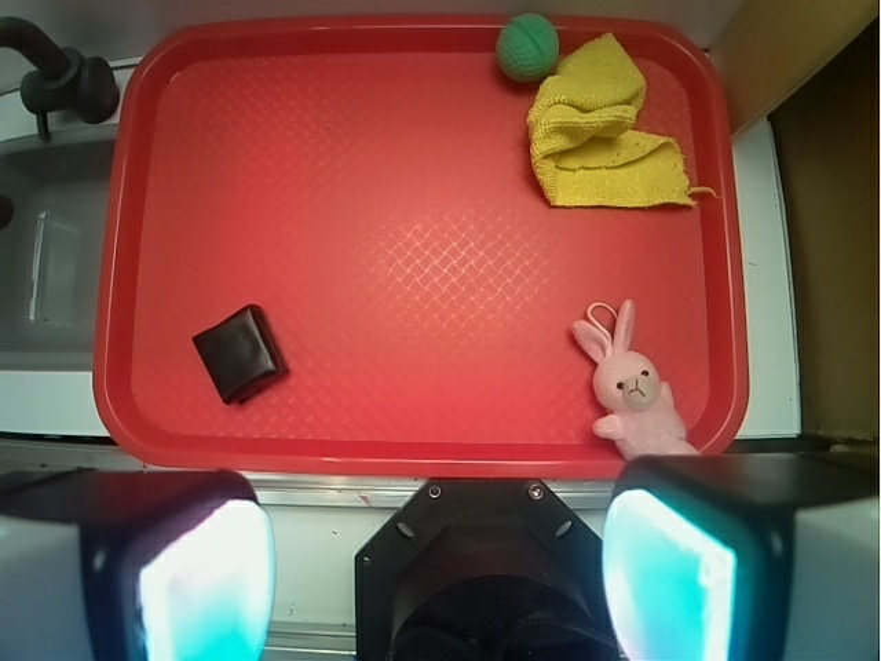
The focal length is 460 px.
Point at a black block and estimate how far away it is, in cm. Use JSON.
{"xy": [237, 353], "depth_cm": 28.0}
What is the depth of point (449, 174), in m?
0.305
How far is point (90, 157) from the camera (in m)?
0.328
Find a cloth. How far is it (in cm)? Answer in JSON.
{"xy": [599, 131], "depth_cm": 27.8}
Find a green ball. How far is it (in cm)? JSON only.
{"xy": [526, 46], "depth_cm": 27.4}
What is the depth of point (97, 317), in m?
0.290
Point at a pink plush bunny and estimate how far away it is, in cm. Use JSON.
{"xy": [633, 387], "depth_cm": 26.7}
